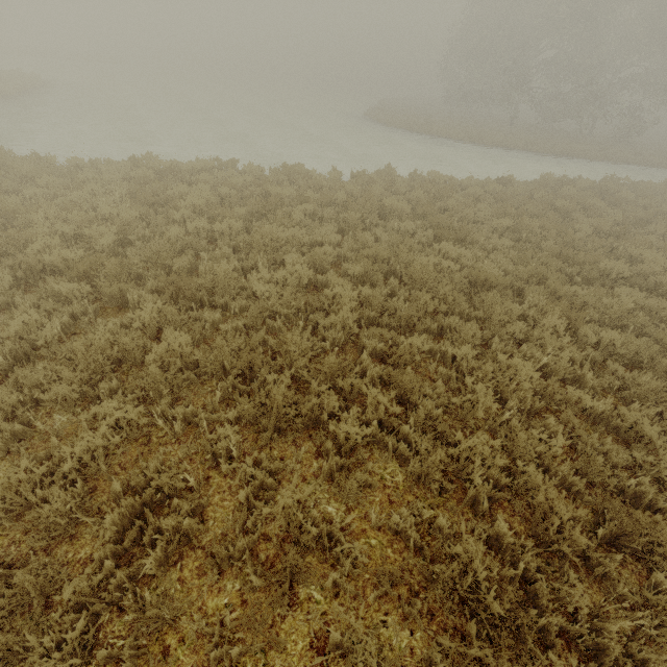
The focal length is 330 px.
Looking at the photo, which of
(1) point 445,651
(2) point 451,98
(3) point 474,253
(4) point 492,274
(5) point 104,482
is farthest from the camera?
(2) point 451,98

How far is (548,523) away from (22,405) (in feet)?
19.8

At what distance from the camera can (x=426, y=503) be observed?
3.73 metres

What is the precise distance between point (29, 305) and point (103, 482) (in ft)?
12.3

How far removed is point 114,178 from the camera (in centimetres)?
1038

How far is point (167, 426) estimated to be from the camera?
4160 mm

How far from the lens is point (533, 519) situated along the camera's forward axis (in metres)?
3.54

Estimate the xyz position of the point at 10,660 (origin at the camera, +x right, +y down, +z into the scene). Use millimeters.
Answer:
(-2426, 2457, 2508)

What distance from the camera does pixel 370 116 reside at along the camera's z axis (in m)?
31.9

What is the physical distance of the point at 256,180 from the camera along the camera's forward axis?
35.4 feet

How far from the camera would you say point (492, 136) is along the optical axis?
26500 millimetres

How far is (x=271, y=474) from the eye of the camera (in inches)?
148

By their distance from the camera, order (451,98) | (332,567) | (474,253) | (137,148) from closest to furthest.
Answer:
(332,567) < (474,253) < (137,148) < (451,98)

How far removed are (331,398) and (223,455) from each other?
139 centimetres

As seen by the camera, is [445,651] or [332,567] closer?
[445,651]

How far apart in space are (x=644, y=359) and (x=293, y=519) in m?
6.57

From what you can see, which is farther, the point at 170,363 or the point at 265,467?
the point at 170,363

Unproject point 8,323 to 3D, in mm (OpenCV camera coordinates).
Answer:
(-4643, -142, 4770)

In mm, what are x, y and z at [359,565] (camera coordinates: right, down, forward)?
(238, 2161, 3107)

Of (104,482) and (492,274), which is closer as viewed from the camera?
(104,482)

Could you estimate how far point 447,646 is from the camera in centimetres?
243
